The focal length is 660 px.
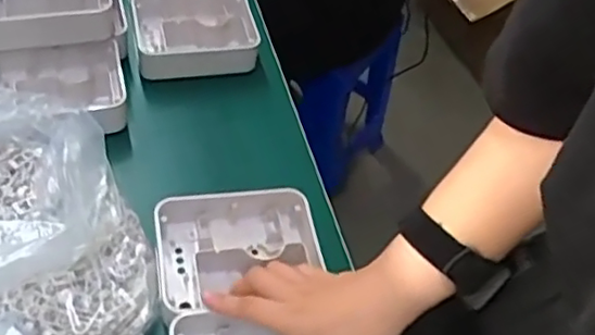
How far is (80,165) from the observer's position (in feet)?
1.618

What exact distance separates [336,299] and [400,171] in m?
1.187

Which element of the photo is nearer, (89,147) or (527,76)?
(527,76)

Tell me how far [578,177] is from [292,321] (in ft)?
0.692

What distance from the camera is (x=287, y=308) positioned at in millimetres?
449

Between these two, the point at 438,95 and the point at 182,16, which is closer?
the point at 182,16

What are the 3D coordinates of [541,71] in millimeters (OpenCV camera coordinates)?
(118, -48, 335)

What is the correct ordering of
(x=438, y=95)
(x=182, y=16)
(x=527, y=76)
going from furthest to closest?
1. (x=438, y=95)
2. (x=182, y=16)
3. (x=527, y=76)

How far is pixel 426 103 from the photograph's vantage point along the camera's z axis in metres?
1.399

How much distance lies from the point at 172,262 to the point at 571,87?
0.332 metres

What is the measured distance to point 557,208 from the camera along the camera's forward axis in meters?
0.319

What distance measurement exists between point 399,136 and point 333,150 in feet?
0.480

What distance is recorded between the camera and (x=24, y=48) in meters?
0.592

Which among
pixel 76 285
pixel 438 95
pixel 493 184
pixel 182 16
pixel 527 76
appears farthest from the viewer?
pixel 438 95

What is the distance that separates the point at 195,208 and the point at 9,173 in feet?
0.540

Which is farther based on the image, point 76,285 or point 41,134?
point 41,134

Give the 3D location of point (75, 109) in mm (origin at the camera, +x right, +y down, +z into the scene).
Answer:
(-198, -51, 561)

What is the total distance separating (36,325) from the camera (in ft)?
1.475

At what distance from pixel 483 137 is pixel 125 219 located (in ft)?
0.920

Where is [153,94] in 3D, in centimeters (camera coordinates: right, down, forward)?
(-14.8, -7.5, 65.2)

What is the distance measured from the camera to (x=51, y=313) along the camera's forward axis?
1.492 ft

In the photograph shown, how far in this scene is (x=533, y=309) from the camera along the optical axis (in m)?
0.418

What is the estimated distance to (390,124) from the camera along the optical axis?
139.8 centimetres
